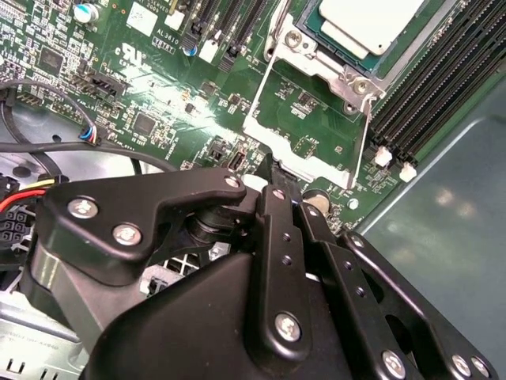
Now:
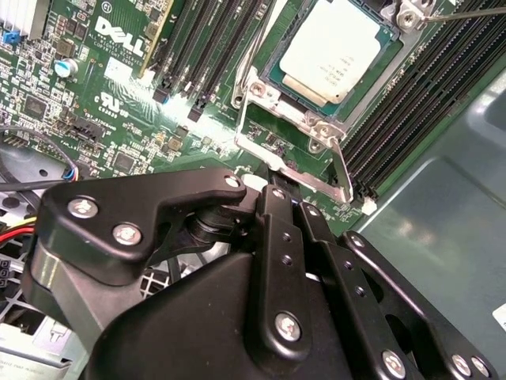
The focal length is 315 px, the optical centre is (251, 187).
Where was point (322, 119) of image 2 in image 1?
[361, 75]
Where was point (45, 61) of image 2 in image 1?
[63, 6]
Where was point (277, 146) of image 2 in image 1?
[310, 107]
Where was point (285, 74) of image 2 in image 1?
[324, 20]
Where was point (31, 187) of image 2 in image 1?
[44, 148]
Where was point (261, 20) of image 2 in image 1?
out of view
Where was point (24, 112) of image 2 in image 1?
[39, 66]
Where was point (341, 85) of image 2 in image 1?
[383, 35]
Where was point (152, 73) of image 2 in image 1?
[181, 17]
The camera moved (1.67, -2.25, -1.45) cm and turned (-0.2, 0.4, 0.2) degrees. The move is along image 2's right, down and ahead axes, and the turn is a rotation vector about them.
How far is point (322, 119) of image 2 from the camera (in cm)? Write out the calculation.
Match in image 1: (361, 75)
Lens distortion: small
Corrected for the turn = (361, 75) rotated by (0.2, -0.4, -0.2) degrees = (358, 74)
Parallax in y = 74 - 119 = -45 px
Pixels from centre = 74 - 187 = -113 px
Depth = (focal length * move down - pixels from centre * move ahead) / parallax = (315 * (-2.25) - (-113) * (-1.45)) / (-45) = (-708.75 - 163.85) / (-45) = -872.6 / (-45) = 19.4 cm
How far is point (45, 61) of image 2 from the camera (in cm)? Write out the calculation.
Match in image 1: (63, 6)
Lens distortion: small
Corrected for the turn = (63, 6) rotated by (0.2, -0.4, -0.2) degrees = (59, 4)
Parallax in y = 4 - 61 = -57 px
Pixels from centre = 4 - 187 = -183 px
Depth = (focal length * move down - pixels from centre * move ahead) / parallax = (315 * (-2.25) - (-183) * (-1.45)) / (-57) = (-708.75 - 265.35) / (-57) = -974.1 / (-57) = 17.1 cm
